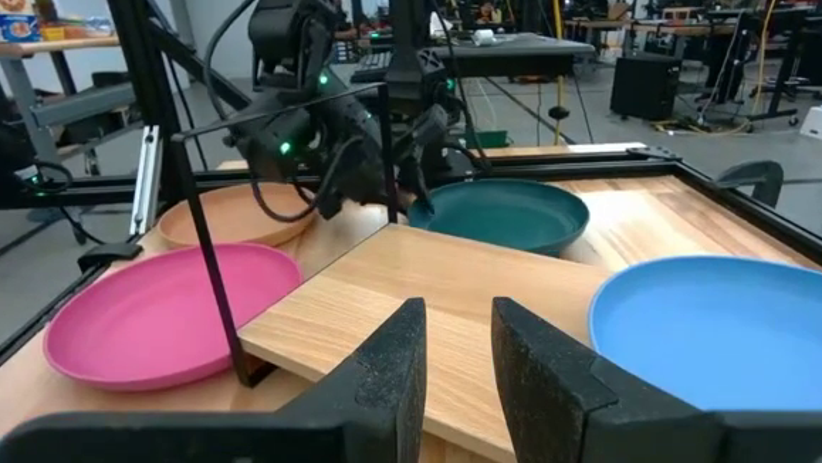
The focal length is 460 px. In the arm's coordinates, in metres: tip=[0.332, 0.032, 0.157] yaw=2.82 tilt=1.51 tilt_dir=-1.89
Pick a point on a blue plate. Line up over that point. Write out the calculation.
Blue plate: pixel (746, 333)
Going straight down, the gripper lands: below the image
Gap right in the image ≈ 0.201 m
Gap up in the image ≈ 0.161 m
Image right, in the arm's axes = (cos(yaw), sin(yaw)) = (cos(2.82), sin(2.82)) = (-0.949, 0.316)
Image up, in the arm's axes = (-sin(yaw), cos(yaw)) = (-0.316, -0.949)
Move = gap right * image right + gap up * image up = 0.201 * (-0.949, 0.316) + 0.161 * (-0.316, -0.949) = (-0.242, -0.089) m
Goal = tip + move = (0.332, 0.032) + (-0.242, -0.089) = (0.090, -0.057) m
Length of the move = sqrt((-0.242)^2 + (-0.089)^2) = 0.258 m
Already lined up (within 0.02 m)? 0.258 >= 0.02, so no
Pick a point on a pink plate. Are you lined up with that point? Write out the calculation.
Pink plate: pixel (134, 337)
Going straight down, the gripper lands: below the image
Gap right in the image ≈ -0.252 m
Gap up in the image ≈ 0.218 m
Image right, in the arm's axes = (cos(yaw), sin(yaw)) = (cos(2.82), sin(2.82)) = (-0.949, 0.316)
Image up, in the arm's axes = (-sin(yaw), cos(yaw)) = (-0.316, -0.949)
Move = gap right * image right + gap up * image up = -0.252 * (-0.949, 0.316) + 0.218 * (-0.316, -0.949) = (0.170, -0.287) m
Goal = tip + move = (0.332, 0.032) + (0.170, -0.287) = (0.502, -0.255) m
Length of the move = sqrt(0.170^2 + (-0.287)^2) = 0.334 m
Lined up (within 0.02 m)? 0.334 >= 0.02, so no
